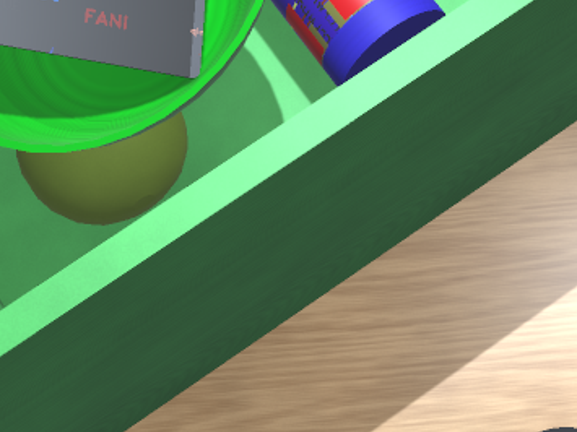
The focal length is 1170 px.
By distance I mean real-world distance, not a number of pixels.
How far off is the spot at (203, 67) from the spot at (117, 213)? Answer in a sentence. The spot at (117, 213) and the spot at (203, 67) sit about 8.2 centimetres from each other.
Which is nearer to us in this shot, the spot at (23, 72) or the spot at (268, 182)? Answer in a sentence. From the camera's viewpoint, the closer of the spot at (23, 72) and the spot at (268, 182) is the spot at (268, 182).
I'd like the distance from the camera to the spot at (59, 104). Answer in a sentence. In this image, the depth of the spot at (59, 104) is roughly 46.9 centimetres.
